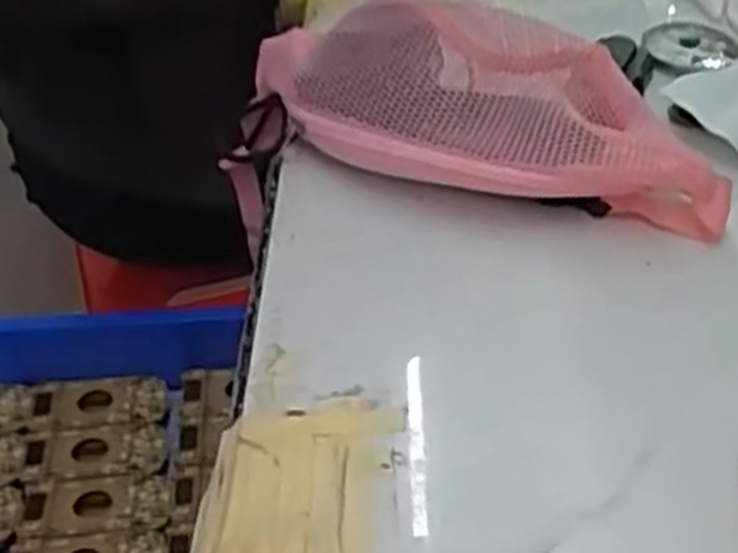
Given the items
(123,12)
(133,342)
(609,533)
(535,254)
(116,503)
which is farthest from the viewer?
(123,12)

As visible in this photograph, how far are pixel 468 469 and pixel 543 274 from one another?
0.159 m

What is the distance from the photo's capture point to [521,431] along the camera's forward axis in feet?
1.411

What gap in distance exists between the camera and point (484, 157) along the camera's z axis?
553mm

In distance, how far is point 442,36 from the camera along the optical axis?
23.11 inches

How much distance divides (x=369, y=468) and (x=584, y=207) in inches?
9.00

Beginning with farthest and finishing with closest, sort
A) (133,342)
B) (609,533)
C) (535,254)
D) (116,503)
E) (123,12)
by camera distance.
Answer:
(123,12) > (133,342) > (116,503) > (535,254) > (609,533)

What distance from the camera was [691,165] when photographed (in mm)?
536

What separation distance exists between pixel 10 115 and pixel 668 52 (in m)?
0.576

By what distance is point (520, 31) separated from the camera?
0.594 metres

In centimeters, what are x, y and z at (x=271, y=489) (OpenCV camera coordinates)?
(-4.1, 9.3, 41.4)

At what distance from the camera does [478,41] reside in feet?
1.949

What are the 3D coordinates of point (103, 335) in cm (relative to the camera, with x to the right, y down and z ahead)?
(-19.9, 4.9, 77.4)

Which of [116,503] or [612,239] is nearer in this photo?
[612,239]

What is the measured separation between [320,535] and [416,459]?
2.31 inches

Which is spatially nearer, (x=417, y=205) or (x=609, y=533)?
(x=609, y=533)

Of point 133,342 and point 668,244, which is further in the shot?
point 133,342

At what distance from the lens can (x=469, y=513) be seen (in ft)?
1.285

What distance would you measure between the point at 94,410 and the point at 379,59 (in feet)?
1.171

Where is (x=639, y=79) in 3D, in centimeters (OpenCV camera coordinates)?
(19.8, -14.3, 69.0)

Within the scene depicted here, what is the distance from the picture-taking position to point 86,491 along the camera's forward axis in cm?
70.5

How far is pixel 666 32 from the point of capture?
2.511ft

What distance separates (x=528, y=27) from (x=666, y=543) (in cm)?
32.9
